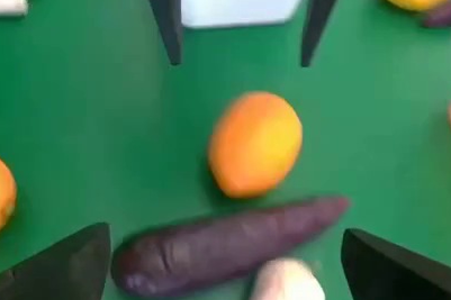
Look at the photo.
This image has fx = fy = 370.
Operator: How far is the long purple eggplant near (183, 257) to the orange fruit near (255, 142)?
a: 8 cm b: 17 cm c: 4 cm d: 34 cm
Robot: a
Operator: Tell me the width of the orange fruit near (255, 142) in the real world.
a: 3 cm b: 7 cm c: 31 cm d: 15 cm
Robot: b
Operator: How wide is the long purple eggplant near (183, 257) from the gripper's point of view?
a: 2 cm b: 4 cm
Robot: b
